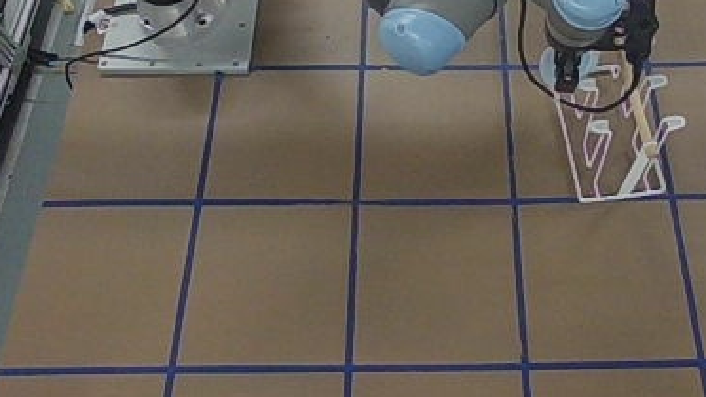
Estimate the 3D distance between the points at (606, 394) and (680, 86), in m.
0.504
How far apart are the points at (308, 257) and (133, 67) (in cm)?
45.4
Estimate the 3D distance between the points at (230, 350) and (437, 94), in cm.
49.4
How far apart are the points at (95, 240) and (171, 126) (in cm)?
20.4
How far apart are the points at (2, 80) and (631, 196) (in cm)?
174.5
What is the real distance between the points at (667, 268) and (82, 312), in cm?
83.0
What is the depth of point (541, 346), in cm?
95.4
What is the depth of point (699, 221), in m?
1.039
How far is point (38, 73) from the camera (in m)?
2.112
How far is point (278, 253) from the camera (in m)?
1.024
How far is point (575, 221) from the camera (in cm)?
104.4
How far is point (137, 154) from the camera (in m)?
1.099
